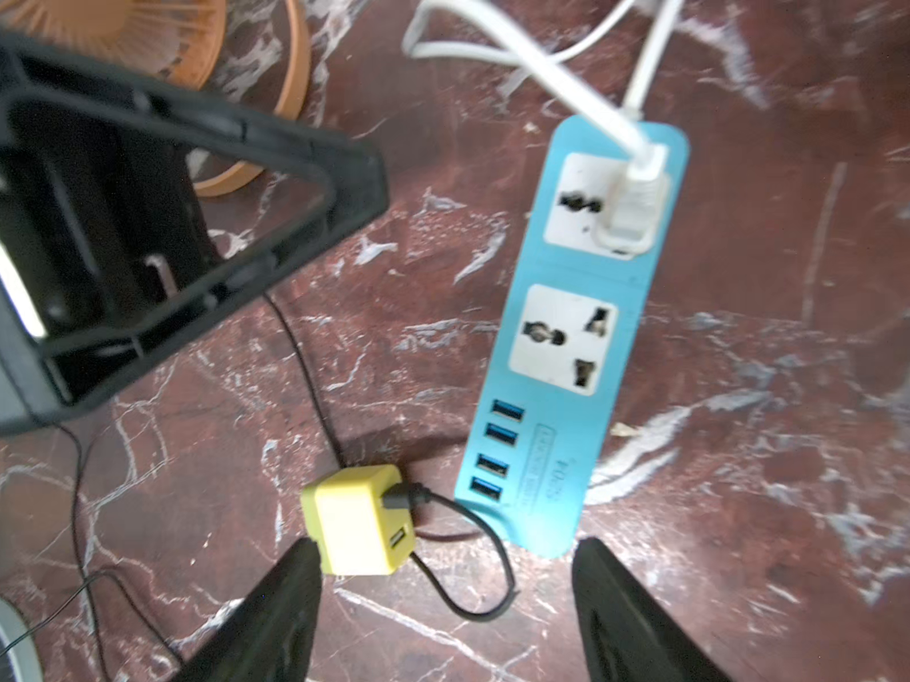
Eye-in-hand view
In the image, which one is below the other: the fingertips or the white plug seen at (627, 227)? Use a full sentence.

The fingertips appear below the white plug seen at (627, 227) in the image.

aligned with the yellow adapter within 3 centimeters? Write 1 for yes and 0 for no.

0

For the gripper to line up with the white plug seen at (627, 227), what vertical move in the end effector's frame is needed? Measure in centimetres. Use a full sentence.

In the tool frame, the up-or-down offset from the tool line to the white plug seen at (627, 227) is 6.0 centimeters up.

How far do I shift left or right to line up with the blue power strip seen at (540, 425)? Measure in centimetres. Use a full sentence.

Seen from the wrist camera, the blue power strip is offset from the fingertips by 3.6 centimeters right.

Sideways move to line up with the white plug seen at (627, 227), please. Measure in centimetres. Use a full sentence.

Seen from the wrist camera, the white plug seen at (627, 227) is offset from the fingertips by 6.3 centimeters right.

